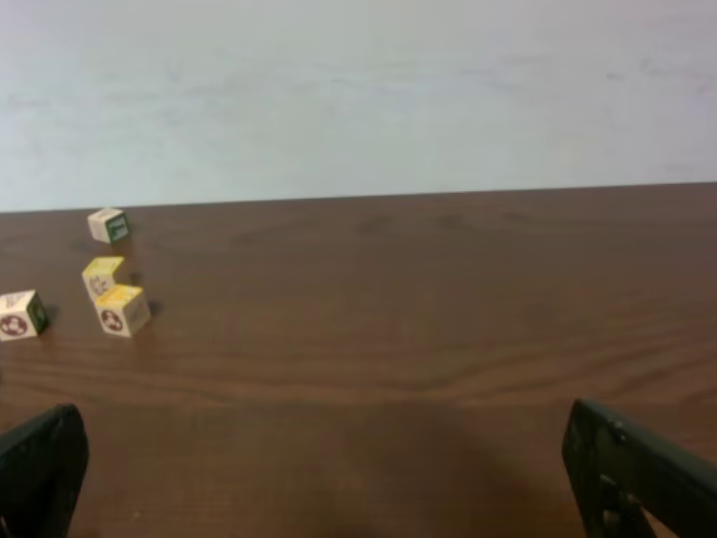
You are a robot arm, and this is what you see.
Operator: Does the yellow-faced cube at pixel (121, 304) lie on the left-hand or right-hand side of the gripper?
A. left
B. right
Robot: A.
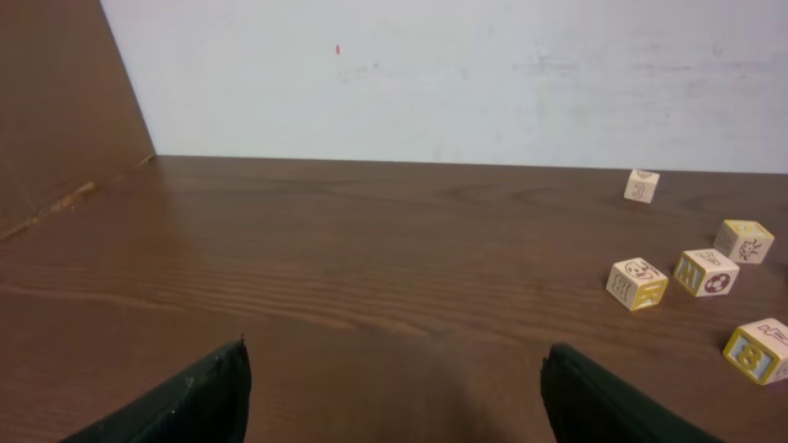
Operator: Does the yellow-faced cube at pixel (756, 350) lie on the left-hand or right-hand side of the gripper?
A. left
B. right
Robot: B.
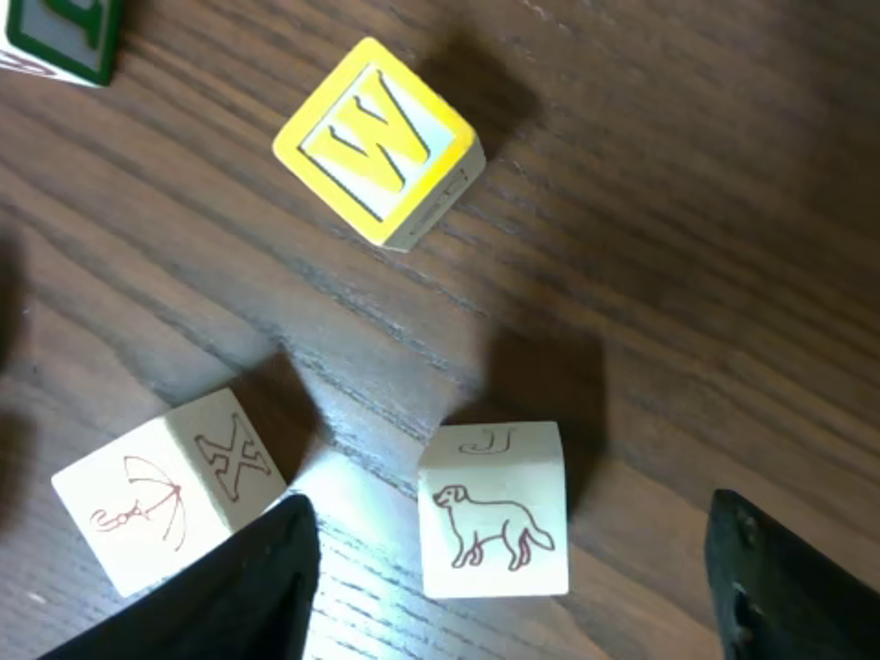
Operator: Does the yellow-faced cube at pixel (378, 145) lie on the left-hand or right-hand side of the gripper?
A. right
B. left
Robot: B.
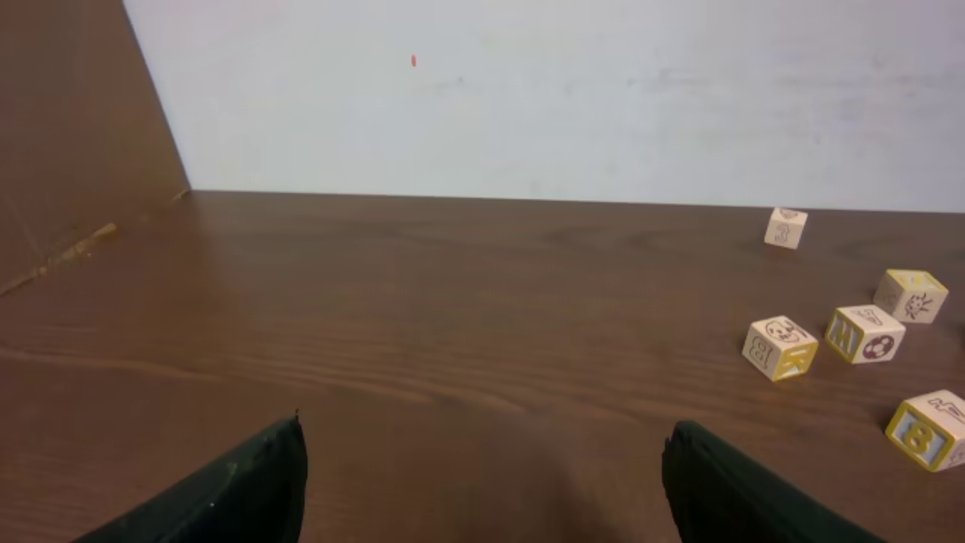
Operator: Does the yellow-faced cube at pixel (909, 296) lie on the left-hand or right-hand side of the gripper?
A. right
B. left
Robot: A.
